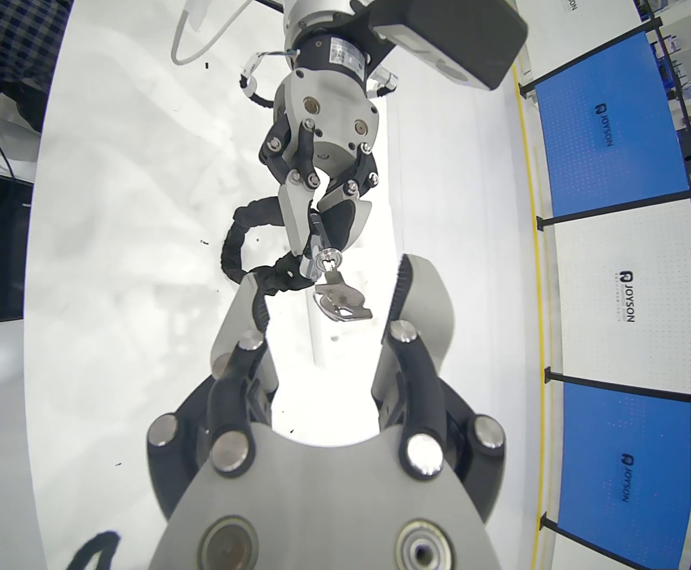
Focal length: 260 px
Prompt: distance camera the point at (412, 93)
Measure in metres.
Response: Around 1.558 metres.

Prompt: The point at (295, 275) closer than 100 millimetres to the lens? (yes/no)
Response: No.

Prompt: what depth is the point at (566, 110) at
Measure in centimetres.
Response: Around 219.9 centimetres.

